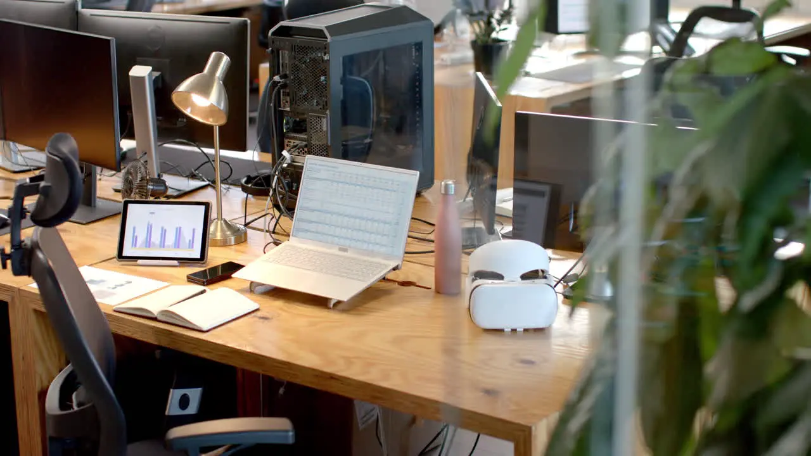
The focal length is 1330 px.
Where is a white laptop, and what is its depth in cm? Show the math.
Position in the image: (341, 230)
Opposite edges: (279, 286), (407, 170)
Apparent size = sqrt((407 - 279)**2 + (286 - 170)**2) = 173 px
Real size ~ 40.9 cm
Depth = focal length * real size / apparent size = 1330 * 40.9 / 173 = 314.4 cm
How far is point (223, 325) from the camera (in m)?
2.913
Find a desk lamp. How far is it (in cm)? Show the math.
Position in the image: (213, 114)
Opposite edges: (211, 54), (227, 245)
Apparent size = sqrt((227 - 211)**2 + (245 - 54)**2) = 192 px
Real size ~ 48.1 cm
Depth = focal length * real size / apparent size = 1330 * 48.1 / 192 = 333.2 cm
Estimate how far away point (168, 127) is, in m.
3.808
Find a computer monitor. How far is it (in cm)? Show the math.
Position in the image: (559, 169)
Opposite edges: (512, 235), (602, 118)
Apparent size = sqrt((602 - 512)**2 + (235 - 118)**2) = 148 px
Real size ~ 34.3 cm
Depth = focal length * real size / apparent size = 1330 * 34.3 / 148 = 308.2 cm
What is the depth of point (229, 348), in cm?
280.8
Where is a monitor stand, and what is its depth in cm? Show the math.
Position in the image: (150, 130)
Opposite edges: (132, 68), (173, 196)
Apparent size = sqrt((173 - 132)**2 + (196 - 68)**2) = 134 px
Real size ~ 36.4 cm
Depth = focal length * real size / apparent size = 1330 * 36.4 / 134 = 361.3 cm
